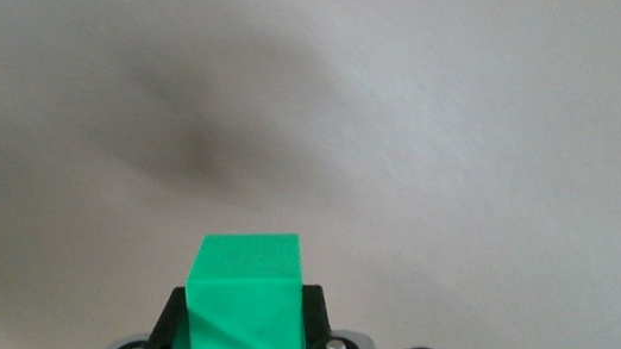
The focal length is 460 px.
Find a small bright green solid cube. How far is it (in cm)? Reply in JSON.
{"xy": [246, 307], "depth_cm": 13.4}
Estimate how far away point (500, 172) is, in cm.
27.5
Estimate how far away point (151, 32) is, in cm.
27.0
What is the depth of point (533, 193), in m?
0.277
